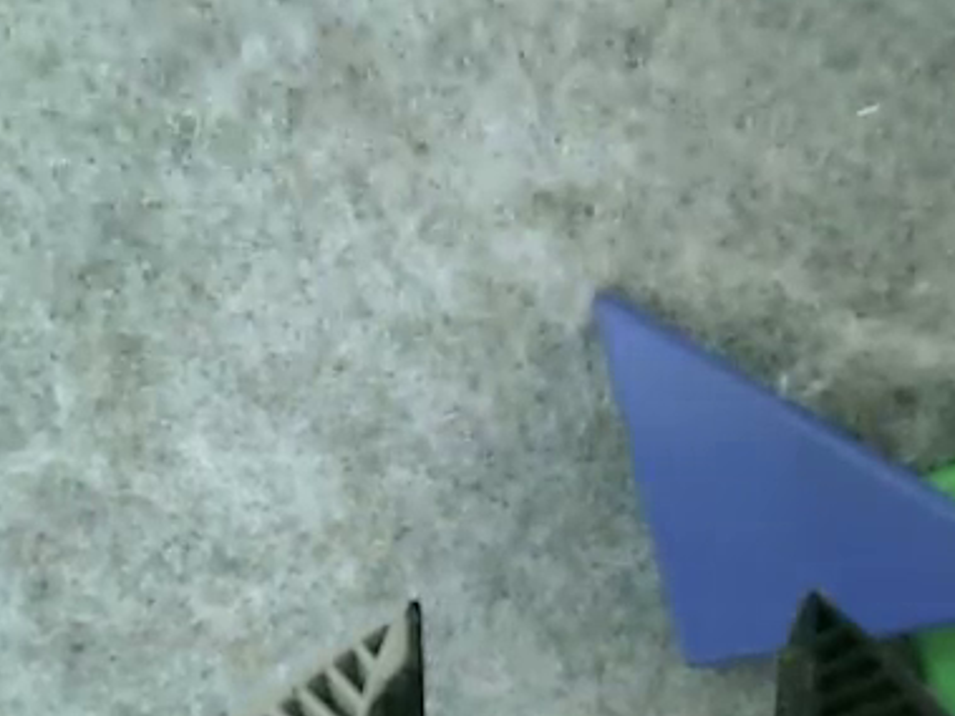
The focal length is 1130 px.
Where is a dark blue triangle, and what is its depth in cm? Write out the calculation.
Pixel: (769, 508)
Edge pixels: (719, 661), (852, 440)
Size in pixels = √((852 - 719)² + (661 - 440)²) = 258 px
True size ≈ 3.1 cm
Distance = focal length · true size / size in pixels = 1130 · 3.1 / 258 = 13.6 cm
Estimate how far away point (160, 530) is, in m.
0.153
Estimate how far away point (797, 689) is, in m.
0.118
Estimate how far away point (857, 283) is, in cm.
15.0
